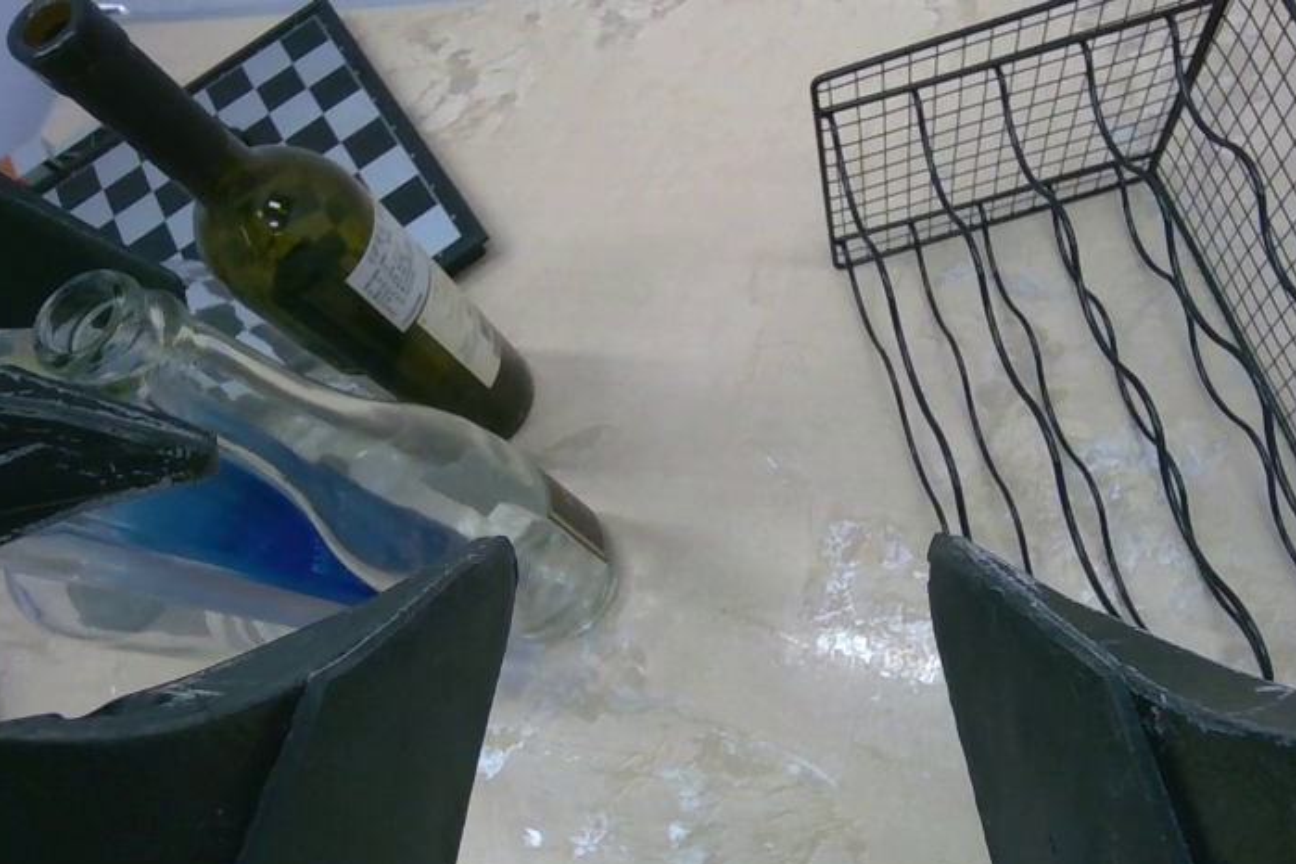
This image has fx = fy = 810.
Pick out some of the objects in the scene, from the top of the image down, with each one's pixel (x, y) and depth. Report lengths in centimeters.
1. black white checkered board: [304, 82]; 62.6 cm
2. green wine bottle: [288, 230]; 32.3 cm
3. clear glass bottle: [390, 486]; 26.9 cm

